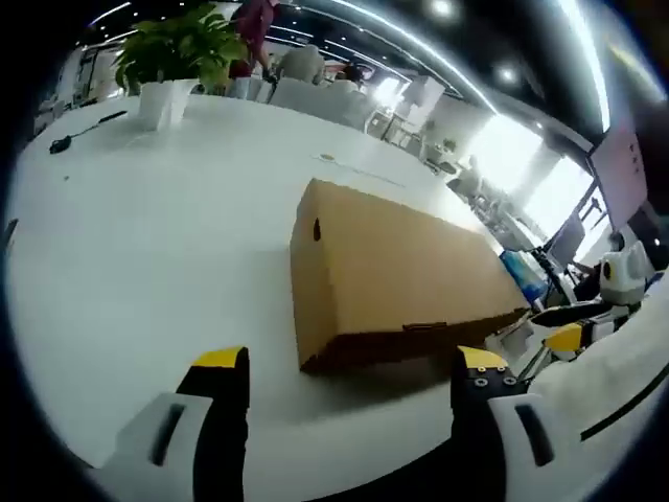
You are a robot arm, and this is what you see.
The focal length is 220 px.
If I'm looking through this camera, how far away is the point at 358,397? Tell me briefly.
Close to 6.5 inches.

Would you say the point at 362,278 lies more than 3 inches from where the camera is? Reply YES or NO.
YES

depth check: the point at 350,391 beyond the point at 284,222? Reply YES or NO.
NO

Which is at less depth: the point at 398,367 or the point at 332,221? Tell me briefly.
The point at 332,221 is closer to the camera.

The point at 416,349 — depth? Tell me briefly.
Depth: 6.7 inches.

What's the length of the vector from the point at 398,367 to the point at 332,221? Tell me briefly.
Roughly 6.3 inches.

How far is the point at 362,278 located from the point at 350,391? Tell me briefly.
I get 4.3 inches.

